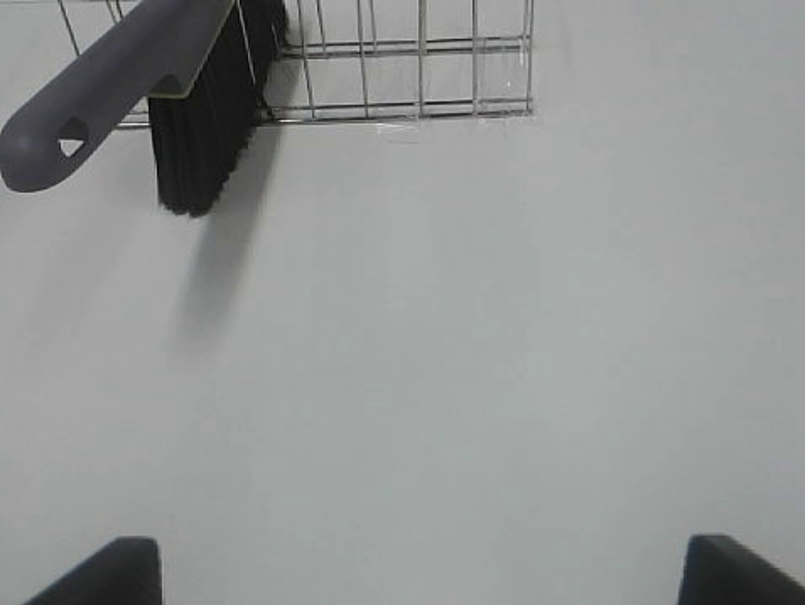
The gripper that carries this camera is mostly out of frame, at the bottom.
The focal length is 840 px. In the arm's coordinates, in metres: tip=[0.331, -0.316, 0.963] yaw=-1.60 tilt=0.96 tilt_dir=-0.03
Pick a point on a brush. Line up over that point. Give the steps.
Brush: pixel (132, 85)
Where the gripper would land: below the picture
Gap right in the picture ≈ -0.130 m
Gap up in the picture ≈ 0.300 m
Picture right, in the arm's axes = (cos(yaw), sin(yaw)) = (cos(-1.60), sin(-1.60)) = (-0.029, -1.000)
Picture up, in the arm's axes = (-sin(yaw), cos(yaw)) = (1.000, -0.029)
Move = gap right * picture right + gap up * picture up = -0.130 * (-0.029, -1.000) + 0.300 * (1.000, -0.029) = (0.304, 0.121) m
New position = tip + move = (0.331, -0.316) + (0.304, 0.121) = (0.635, -0.195) m
Length of the move = sqrt(0.304^2 + 0.121^2) = 0.327 m
Lined up to begin with (within 0.02 m)? 0.327 >= 0.02, so no
